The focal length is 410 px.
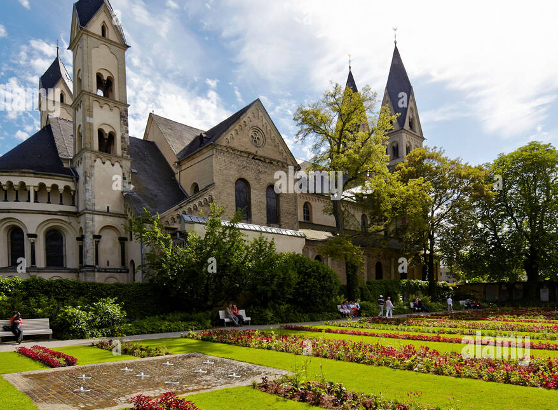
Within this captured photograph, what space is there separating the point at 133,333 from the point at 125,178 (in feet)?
52.3

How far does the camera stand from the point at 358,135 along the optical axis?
29466 millimetres

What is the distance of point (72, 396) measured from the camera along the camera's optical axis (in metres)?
7.88

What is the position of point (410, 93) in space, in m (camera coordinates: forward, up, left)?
(61.72, 17.28, -20.42)

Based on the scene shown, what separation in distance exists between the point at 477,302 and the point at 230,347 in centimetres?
2994

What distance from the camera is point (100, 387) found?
8.62m

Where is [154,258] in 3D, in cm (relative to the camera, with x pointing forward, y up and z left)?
(2225, -287, 662)

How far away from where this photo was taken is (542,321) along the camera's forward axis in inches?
823

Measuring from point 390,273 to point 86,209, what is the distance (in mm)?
30371

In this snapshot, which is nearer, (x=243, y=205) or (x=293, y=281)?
(x=293, y=281)

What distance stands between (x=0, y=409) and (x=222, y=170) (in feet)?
82.1

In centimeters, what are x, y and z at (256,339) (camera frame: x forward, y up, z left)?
(1515, -501, 80)

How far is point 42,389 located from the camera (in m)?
8.46

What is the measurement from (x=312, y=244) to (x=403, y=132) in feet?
106

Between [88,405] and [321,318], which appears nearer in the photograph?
[88,405]

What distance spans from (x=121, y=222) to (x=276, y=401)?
25.5 metres

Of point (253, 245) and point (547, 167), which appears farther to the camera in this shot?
point (547, 167)

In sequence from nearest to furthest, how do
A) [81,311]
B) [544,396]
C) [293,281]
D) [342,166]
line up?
[544,396] < [81,311] < [293,281] < [342,166]

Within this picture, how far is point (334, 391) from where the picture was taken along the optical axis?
24.3ft

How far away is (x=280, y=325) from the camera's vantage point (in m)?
22.0

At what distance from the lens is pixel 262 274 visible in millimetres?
23039

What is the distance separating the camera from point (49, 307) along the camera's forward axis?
1833 cm

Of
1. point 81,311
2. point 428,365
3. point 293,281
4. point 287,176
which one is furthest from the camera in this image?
point 287,176
